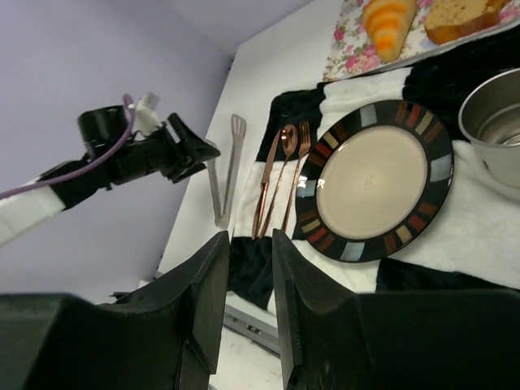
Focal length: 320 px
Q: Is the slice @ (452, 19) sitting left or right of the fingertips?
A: The answer is right.
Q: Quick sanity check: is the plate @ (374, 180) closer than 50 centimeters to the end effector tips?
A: Yes.
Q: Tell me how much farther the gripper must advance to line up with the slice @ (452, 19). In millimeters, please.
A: Around 354 millimeters to go.
